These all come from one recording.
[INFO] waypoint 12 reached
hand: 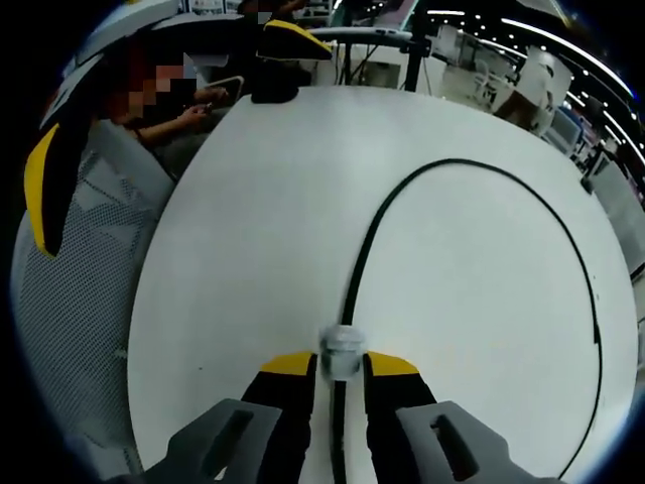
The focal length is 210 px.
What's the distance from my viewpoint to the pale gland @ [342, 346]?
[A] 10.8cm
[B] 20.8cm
A
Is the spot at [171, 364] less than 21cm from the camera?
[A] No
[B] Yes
B
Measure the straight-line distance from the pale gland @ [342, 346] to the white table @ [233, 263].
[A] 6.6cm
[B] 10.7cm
B
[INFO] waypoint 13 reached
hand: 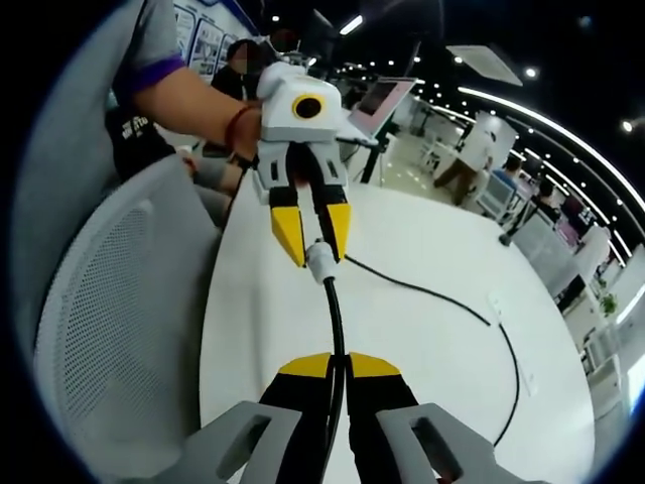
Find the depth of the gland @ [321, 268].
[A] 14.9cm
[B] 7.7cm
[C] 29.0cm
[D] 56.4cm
A
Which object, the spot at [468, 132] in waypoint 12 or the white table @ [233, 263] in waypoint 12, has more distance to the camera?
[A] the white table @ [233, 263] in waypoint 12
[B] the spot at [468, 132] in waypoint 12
B
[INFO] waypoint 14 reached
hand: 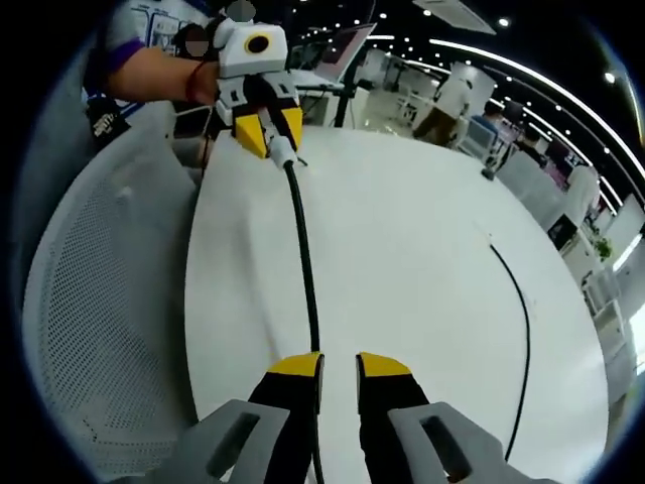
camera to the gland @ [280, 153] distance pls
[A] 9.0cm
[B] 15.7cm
B
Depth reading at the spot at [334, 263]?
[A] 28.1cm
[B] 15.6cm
A
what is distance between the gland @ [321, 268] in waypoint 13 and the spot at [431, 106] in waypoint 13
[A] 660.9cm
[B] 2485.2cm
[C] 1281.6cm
A
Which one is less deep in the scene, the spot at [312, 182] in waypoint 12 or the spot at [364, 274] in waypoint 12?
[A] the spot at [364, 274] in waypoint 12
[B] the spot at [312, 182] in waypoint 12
A
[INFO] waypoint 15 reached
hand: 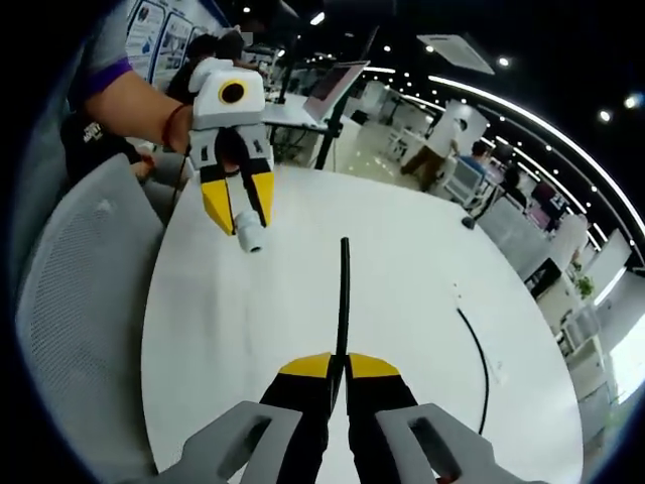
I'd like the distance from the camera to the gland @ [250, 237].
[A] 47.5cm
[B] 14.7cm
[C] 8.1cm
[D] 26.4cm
B
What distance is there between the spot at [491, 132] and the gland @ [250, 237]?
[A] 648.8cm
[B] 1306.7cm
A
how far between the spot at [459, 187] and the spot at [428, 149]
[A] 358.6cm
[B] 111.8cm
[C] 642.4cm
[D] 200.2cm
B
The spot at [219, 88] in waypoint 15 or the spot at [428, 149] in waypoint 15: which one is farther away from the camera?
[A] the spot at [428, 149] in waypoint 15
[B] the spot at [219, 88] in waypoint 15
A
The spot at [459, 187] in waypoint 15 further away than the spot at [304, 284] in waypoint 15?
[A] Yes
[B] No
A
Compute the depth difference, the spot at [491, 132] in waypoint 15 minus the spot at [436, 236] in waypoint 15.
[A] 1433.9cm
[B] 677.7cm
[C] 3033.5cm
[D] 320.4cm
D
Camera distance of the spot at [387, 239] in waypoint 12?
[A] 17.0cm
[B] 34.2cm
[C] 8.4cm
A
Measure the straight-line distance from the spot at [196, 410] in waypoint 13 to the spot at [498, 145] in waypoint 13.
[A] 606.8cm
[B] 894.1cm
A
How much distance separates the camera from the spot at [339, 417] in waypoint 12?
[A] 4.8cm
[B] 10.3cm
B
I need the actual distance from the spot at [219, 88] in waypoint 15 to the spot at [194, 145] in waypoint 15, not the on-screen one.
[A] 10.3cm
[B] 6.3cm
B
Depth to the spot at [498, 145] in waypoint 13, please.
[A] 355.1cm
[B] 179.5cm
A
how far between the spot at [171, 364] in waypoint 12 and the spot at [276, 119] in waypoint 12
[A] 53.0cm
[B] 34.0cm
B
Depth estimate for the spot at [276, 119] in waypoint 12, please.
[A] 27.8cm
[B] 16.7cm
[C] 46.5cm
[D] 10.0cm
A
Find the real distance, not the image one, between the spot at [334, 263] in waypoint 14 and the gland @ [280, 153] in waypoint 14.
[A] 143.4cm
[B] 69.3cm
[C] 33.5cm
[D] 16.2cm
D
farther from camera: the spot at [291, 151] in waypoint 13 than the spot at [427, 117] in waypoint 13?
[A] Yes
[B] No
B
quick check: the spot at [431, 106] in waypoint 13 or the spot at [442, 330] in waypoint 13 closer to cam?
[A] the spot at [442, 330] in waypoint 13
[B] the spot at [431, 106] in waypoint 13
A
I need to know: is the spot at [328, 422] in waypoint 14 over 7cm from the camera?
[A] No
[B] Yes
B
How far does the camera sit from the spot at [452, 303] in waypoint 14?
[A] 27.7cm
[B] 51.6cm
A
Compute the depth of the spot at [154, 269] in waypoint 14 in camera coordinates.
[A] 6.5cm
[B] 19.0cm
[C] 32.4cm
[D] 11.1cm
B
